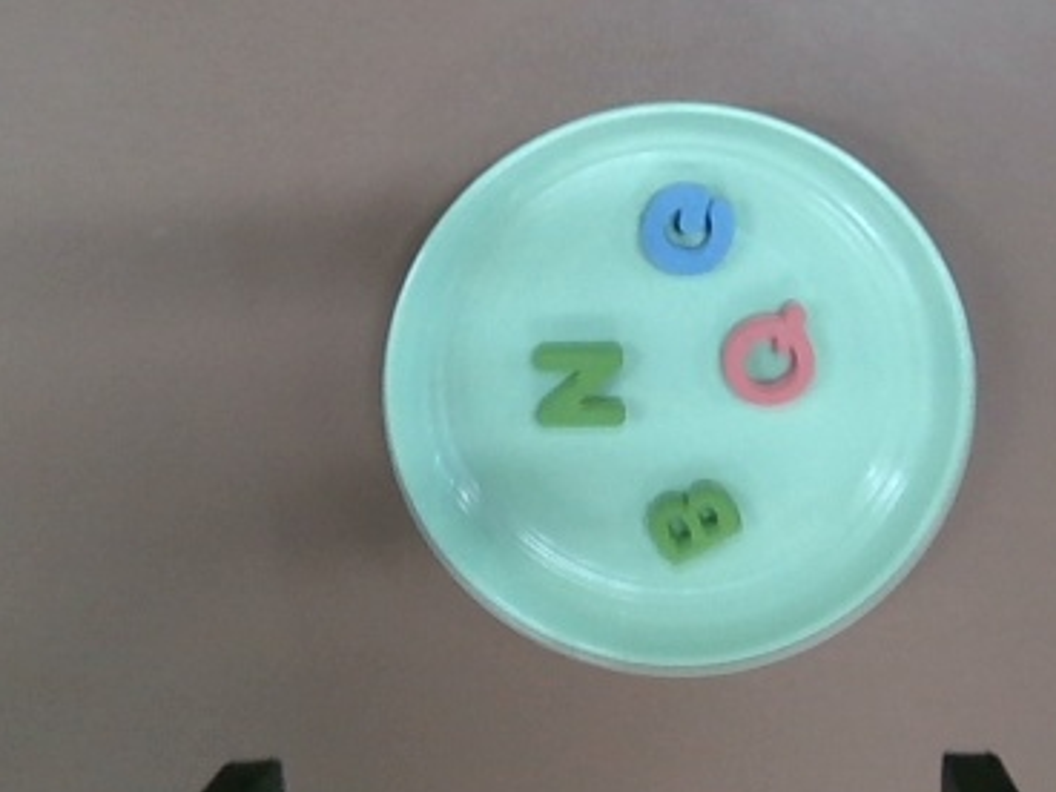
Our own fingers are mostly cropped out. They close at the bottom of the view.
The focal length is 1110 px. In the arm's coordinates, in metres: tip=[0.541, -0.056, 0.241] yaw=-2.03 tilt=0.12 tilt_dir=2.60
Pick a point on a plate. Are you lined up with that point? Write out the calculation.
Plate: pixel (675, 391)
Going straight down, the gripper lands at: (655, 381)
Offset right in the image ≈ 0.008 m
Offset up in the image ≈ -0.004 m
Image right, in the arm's axes = (cos(yaw), sin(yaw)) = (cos(-2.03), sin(-2.03)) = (-0.443, -0.896)
Image up, in the arm's axes = (-sin(yaw), cos(yaw)) = (0.896, -0.443)
Move = offset right × image right + offset up × image up = 0.008 × (-0.443, -0.896) + (-0.004) × (0.896, -0.443) = (-0.007, -0.005) m
New position = tip + move = (0.541, -0.056) + (-0.007, -0.005) = (0.534, -0.061) m
Distance to move = √((-0.007)² + (-0.005)²) = 0.009 m
Lined up (within 0.02 m)? 0.009 < 0.02, so yes
